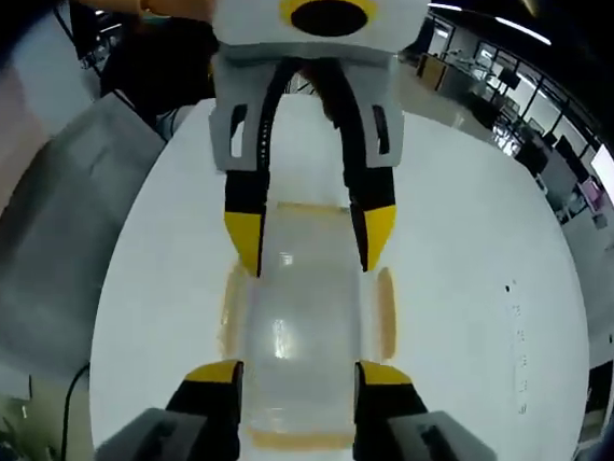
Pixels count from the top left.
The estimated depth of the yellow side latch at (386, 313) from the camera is 220 mm.
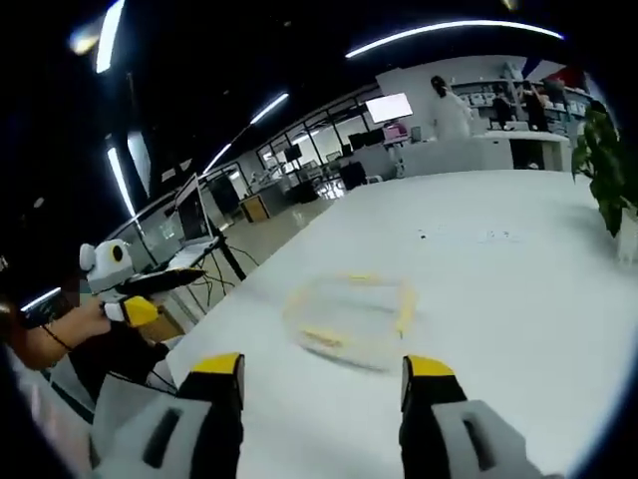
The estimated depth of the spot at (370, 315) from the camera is 331 mm.
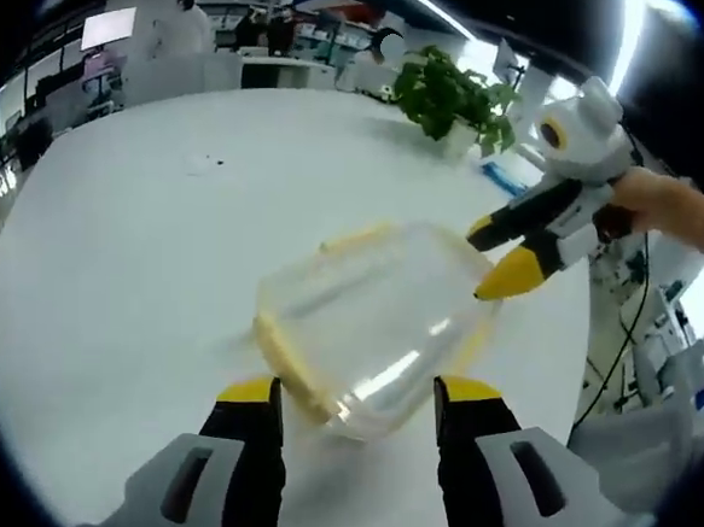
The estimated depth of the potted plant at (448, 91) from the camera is 484 mm.
